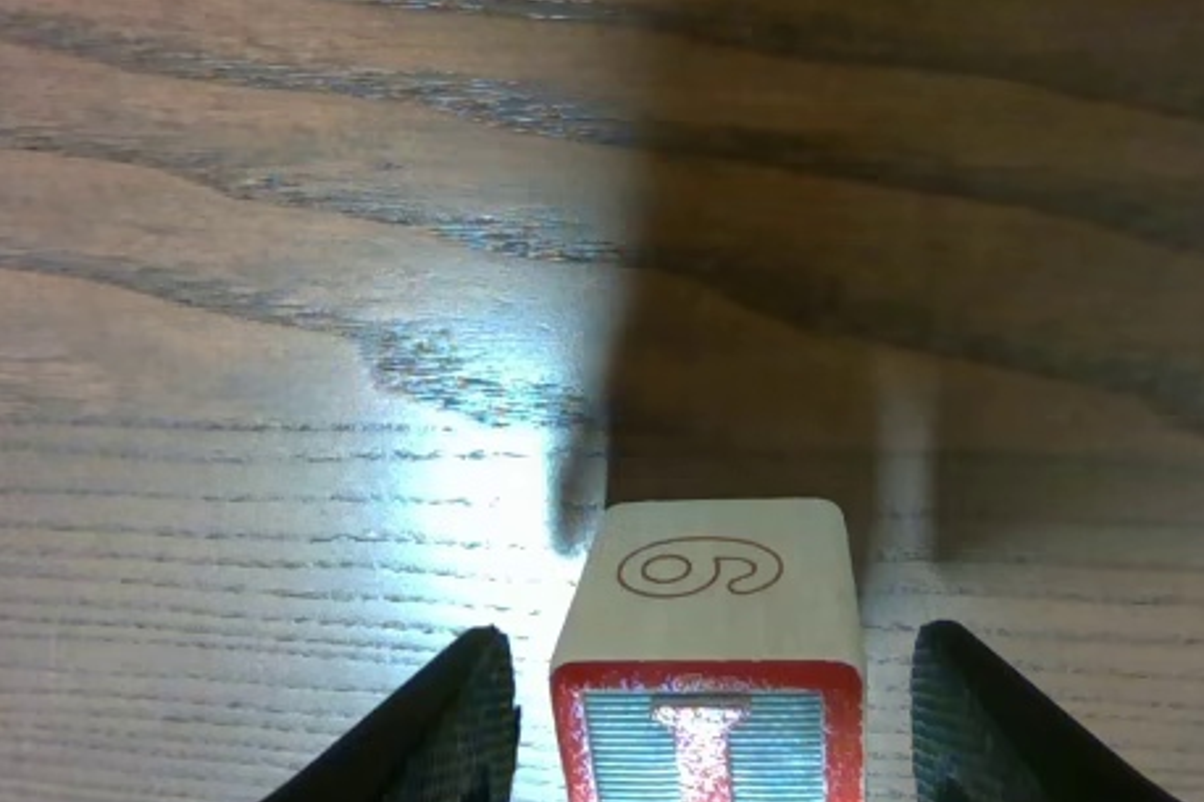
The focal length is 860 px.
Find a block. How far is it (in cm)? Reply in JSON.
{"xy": [705, 661], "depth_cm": 7.7}
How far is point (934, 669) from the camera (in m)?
0.09
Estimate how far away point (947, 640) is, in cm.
8.7
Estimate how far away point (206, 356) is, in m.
0.10
